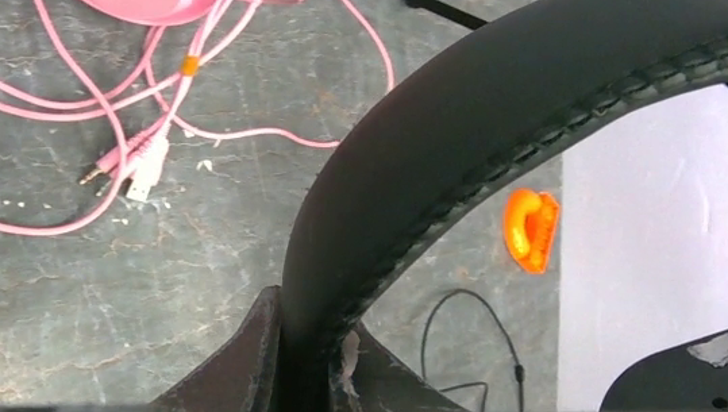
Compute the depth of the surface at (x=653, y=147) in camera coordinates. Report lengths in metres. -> The camera is 0.805 m from the surface at (x=653, y=147).
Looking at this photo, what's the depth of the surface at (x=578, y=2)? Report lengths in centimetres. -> It's about 8.8 cm away.
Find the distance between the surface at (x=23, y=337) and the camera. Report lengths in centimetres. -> The surface at (x=23, y=337) sits about 29.5 cm away.
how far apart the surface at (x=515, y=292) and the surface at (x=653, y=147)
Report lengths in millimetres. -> It's about 279 mm.
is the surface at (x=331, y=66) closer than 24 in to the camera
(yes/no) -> Yes.
